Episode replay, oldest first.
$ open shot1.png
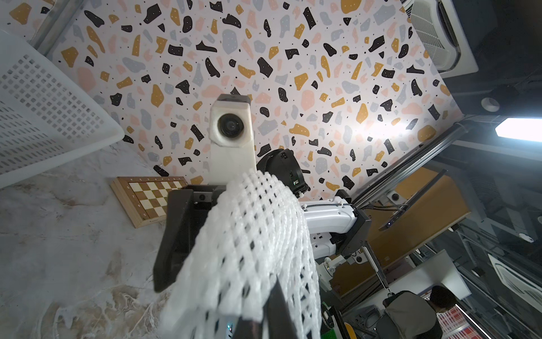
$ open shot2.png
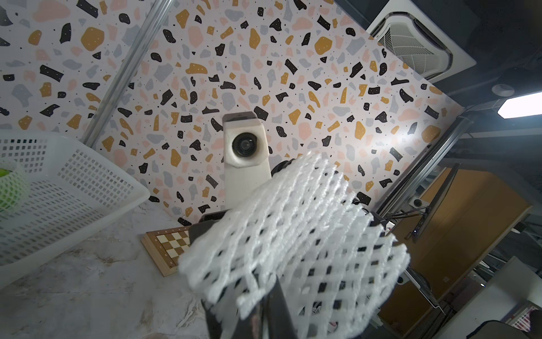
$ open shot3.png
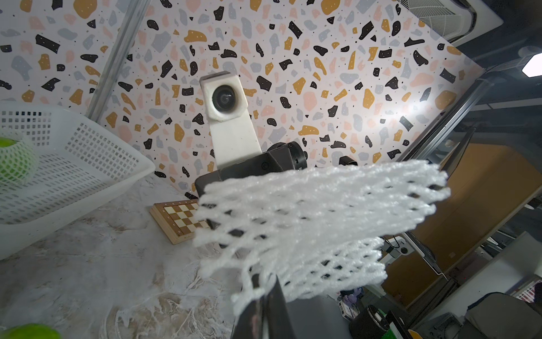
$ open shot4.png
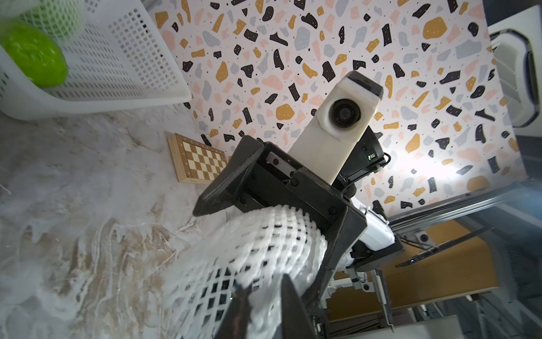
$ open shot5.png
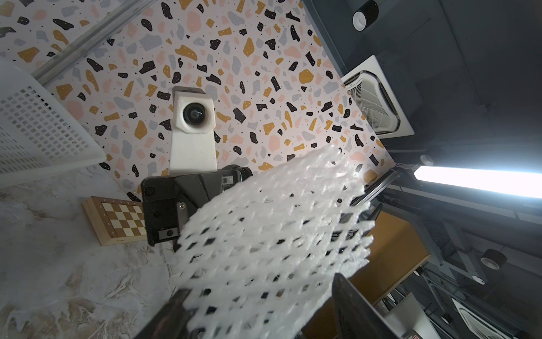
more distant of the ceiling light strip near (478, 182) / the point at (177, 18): The point at (177, 18).
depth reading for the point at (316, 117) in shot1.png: 26.6 inches.
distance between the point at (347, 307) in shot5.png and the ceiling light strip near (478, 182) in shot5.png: 28.3 inches.
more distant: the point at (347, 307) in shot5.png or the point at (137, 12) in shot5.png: The point at (137, 12) in shot5.png.
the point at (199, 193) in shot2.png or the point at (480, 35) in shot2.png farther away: The point at (480, 35) in shot2.png.
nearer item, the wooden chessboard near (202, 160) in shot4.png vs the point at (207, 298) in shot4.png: The point at (207, 298) in shot4.png.
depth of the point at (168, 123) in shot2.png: 27.6 inches.
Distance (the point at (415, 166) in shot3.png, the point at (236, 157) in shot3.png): 5.0 inches.
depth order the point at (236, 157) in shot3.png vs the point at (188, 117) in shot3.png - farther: The point at (188, 117) in shot3.png.
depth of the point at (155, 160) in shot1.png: 26.2 inches.
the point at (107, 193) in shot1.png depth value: 17.0 inches.
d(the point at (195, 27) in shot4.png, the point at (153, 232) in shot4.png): 24.2 inches.
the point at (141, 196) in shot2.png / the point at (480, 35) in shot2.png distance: 105.4 inches.
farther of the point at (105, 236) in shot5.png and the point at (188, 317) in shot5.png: The point at (105, 236) in shot5.png.
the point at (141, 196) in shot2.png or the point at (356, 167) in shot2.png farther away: The point at (356, 167) in shot2.png.
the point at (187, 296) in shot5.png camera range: 3.1 inches.
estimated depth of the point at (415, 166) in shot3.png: 3.3 inches.
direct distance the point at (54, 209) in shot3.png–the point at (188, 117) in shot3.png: 17.3 inches.
